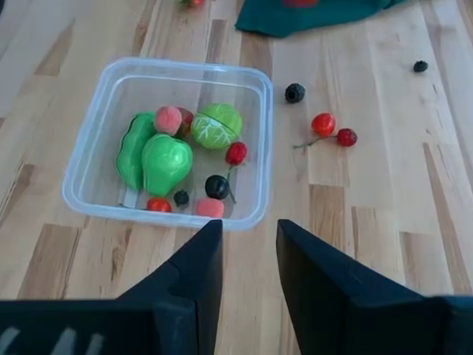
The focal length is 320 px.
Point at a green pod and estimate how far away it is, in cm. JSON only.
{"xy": [142, 131], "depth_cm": 33.9}
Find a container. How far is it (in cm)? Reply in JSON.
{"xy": [144, 84], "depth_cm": 40.4}
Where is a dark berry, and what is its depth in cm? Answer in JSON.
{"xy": [295, 90], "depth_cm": 38.2}
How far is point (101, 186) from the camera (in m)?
0.34
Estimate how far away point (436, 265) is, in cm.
31.1
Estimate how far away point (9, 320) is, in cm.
3.5
